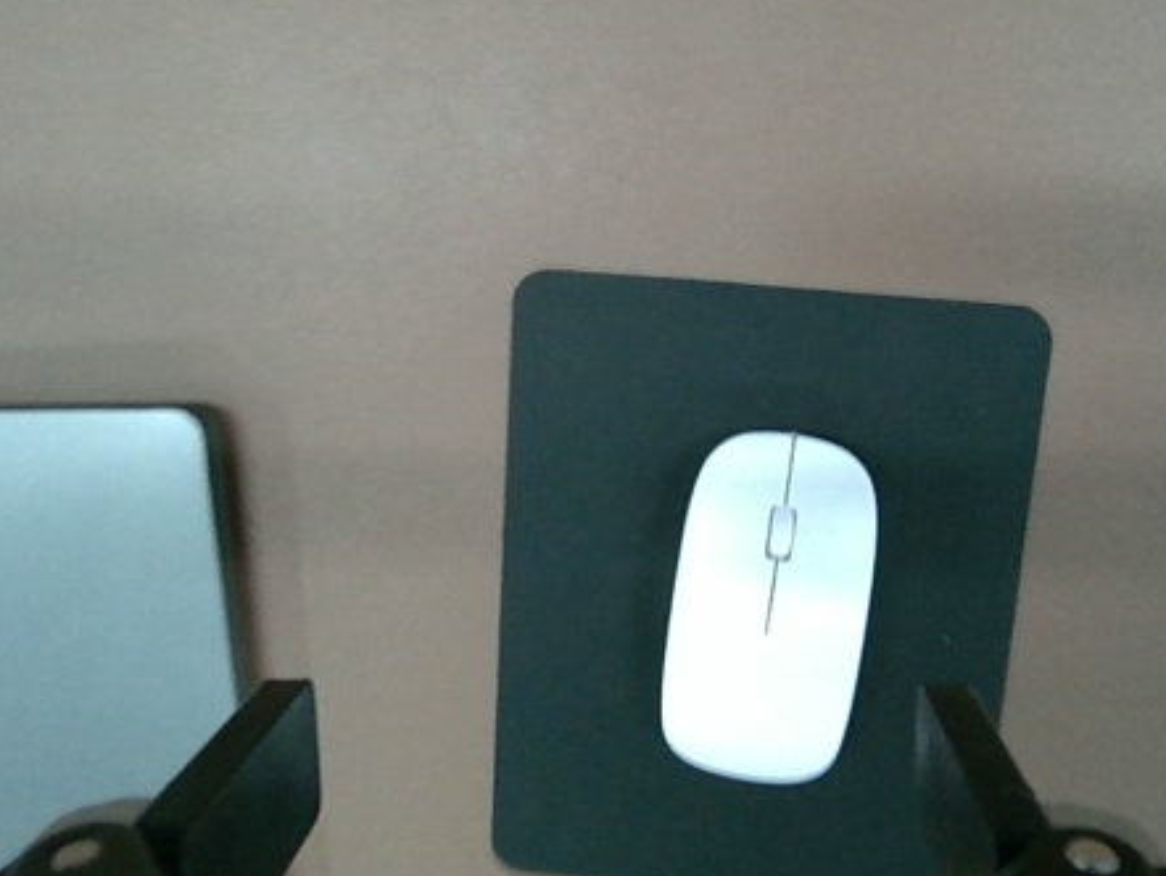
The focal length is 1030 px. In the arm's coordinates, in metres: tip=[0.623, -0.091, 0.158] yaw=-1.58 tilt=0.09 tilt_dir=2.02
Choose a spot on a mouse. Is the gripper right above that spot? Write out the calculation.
Mouse: at (782, 518)
Spot straight below the gripper: (686, 499)
Gap right in the picture ≈ 0.028 m
Gap up in the picture ≈ -0.004 m
Picture right, in the arm's axes = (cos(yaw), sin(yaw)) = (cos(-1.58), sin(-1.58)) = (-0.009, -1.000)
Picture up, in the arm's axes = (-sin(yaw), cos(yaw)) = (1.000, -0.009)
Move = gap right × picture right + gap up × picture up = 0.028 × (-0.009, -1.000) + (-0.004) × (1.000, -0.009) = (-0.004, -0.028) m
Target = tip + move = (0.623, -0.091) + (-0.004, -0.028) = (0.619, -0.119) m
Distance to move = √((-0.004)² + (-0.028)²) = 0.028 m
Lined up (within 0.02 m)? 0.028 ≥ 0.02, so no
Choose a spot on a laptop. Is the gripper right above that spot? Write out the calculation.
Laptop: at (35, 663)
Spot straight below the gripper: (686, 499)
Gap right in the picture ≈ -0.222 m
Gap up in the picture ≈ -0.062 m
Picture right, in the arm's axes = (cos(yaw), sin(yaw)) = (cos(-1.58), sin(-1.58)) = (-0.009, -1.000)
Picture up, in the arm's axes = (-sin(yaw), cos(yaw)) = (1.000, -0.009)
Move = gap right × picture right + gap up × picture up = -0.222 × (-0.009, -1.000) + (-0.062) × (1.000, -0.009) = (-0.060, 0.223) m
Target = tip + move = (0.623, -0.091) + (-0.060, 0.223) = (0.563, 0.132) m
Distance to move = √((-0.060)² + 0.223²) = 0.231 m
Lined up (within 0.02 m)? 0.231 ≥ 0.02, so no
